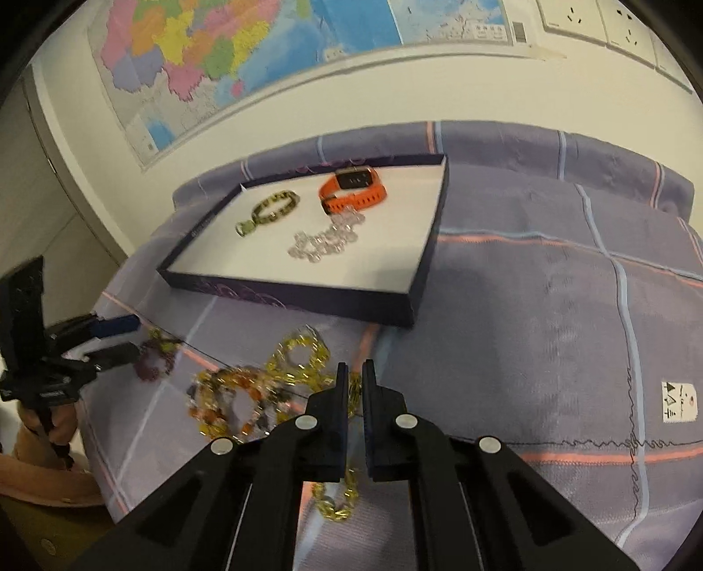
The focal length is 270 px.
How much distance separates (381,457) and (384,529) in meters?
0.060

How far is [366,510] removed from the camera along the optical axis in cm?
9.7

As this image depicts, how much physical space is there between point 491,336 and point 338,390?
92 millimetres

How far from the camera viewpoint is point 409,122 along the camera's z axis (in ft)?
0.948

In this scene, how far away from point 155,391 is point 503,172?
40.4 centimetres

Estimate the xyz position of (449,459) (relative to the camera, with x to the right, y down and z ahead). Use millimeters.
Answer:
(26, 42, 61)

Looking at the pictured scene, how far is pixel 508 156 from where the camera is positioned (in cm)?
25.0

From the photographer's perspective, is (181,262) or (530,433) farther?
(181,262)

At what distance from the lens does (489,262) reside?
168 millimetres

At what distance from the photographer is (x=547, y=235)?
0.162 meters

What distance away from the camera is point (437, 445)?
0.067m

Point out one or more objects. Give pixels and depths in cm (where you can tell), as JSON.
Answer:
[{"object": "yellow bead necklace", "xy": [303, 356]}, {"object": "tray", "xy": [413, 303], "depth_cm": 14.5}]

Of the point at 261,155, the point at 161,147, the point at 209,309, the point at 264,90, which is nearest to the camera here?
the point at 209,309

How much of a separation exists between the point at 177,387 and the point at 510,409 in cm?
23.0

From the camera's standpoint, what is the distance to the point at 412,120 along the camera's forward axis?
11.37 inches

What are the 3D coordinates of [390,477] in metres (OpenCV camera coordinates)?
(0.011, 0.051, 0.066)

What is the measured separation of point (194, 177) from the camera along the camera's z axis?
20.50 inches

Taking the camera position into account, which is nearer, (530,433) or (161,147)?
(530,433)
